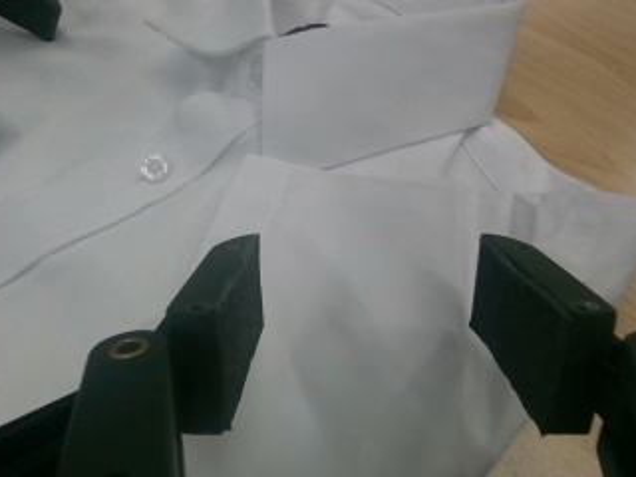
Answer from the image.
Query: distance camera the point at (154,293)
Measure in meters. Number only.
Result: 0.135
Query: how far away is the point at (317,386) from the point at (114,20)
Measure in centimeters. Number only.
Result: 20.1
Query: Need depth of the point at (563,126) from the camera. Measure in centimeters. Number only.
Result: 16.8
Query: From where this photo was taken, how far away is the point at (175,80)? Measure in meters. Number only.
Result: 0.180
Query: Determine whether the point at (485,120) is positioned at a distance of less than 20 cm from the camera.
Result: yes
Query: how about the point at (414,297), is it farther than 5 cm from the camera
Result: yes
